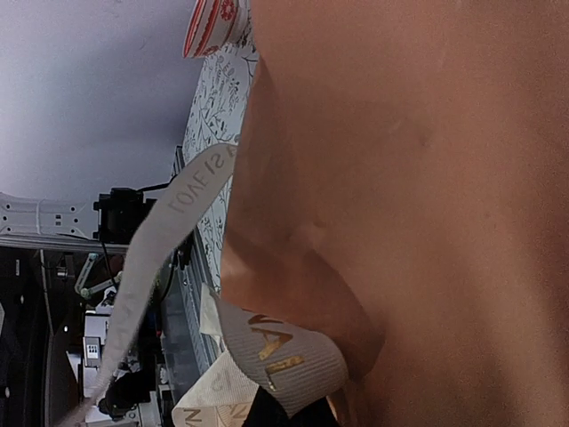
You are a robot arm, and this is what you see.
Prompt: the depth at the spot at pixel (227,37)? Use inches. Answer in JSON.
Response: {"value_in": 12.1}

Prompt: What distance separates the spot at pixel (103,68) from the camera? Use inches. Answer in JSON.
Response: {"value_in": 19.4}

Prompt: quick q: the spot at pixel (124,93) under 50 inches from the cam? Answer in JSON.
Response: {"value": true}

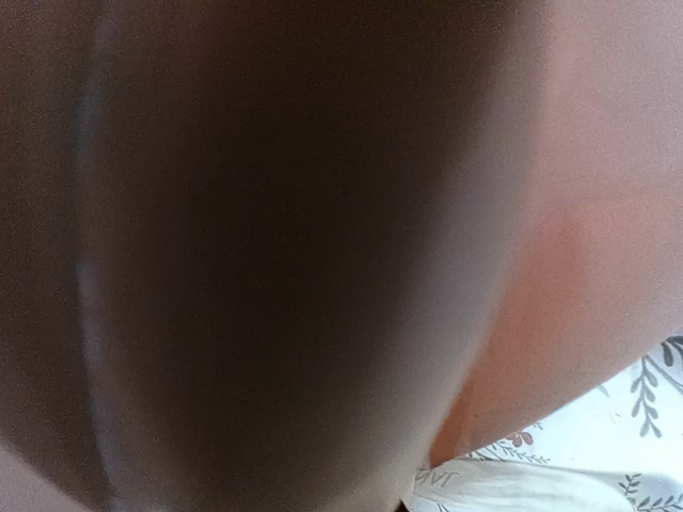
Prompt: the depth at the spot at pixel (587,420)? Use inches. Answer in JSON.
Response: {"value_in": 3.9}

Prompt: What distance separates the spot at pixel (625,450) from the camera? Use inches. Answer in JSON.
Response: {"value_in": 3.4}

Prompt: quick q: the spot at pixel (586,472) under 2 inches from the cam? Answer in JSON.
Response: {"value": false}

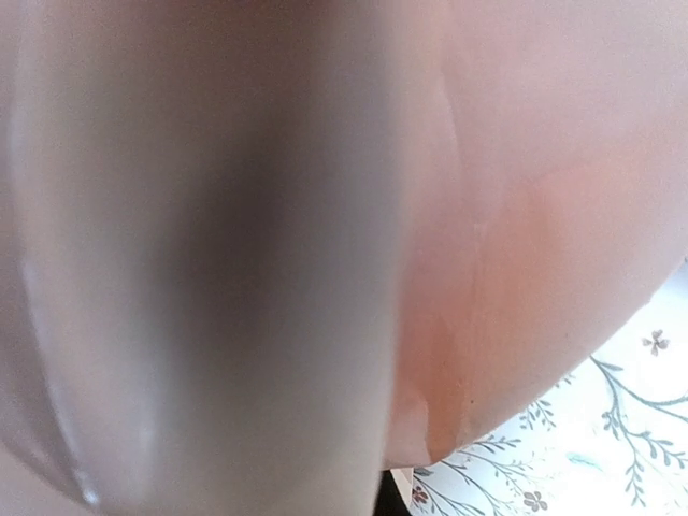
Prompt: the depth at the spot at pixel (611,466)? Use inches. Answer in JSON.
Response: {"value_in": 4.4}

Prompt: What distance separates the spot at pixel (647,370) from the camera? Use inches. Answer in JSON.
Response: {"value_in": 4.1}

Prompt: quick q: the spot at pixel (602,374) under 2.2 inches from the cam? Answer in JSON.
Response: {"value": false}

